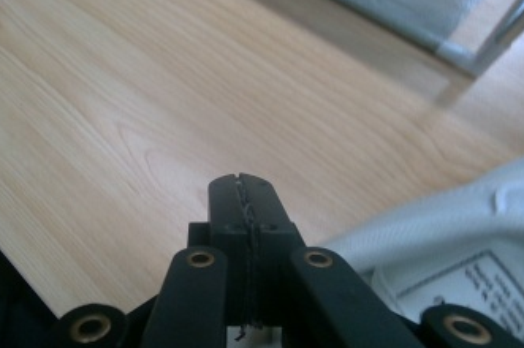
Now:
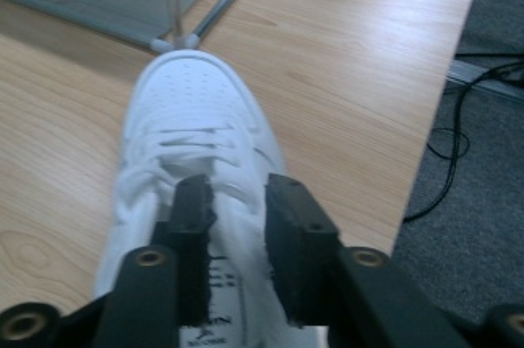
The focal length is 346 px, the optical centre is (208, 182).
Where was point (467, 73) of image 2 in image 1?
out of view
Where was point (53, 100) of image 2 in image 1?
[316, 89]
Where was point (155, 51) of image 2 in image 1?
[439, 56]
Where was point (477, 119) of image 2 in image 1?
out of view
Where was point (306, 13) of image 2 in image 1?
out of view
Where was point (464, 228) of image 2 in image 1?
out of view
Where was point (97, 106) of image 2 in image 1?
[373, 110]
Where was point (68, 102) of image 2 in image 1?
[336, 96]
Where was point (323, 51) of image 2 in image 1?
out of view
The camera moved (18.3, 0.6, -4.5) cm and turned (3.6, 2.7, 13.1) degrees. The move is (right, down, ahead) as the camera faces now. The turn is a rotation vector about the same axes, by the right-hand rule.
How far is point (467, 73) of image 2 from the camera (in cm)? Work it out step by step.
In image 1: out of view, so can't triangulate
Depth: about 108.6 cm
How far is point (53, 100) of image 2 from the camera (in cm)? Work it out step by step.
In image 1: (316, 89)
Lens distortion: small
With the camera's turn undone = (316, 89) rotated by (-3.6, -2.7, -13.1) degrees = (276, 93)
Disparity in x = 276 - 53 = 223 px
Pixels from centre = 276 - 208 = 68 px
Depth = (focal length * move right - pixels from centre * move ahead) / disparity = (346 * 18.3 - 68 * (-4.5)) / 223 = (6331.8 - (-306)) / 223 = 6637.8 / 223 = 29.8 cm
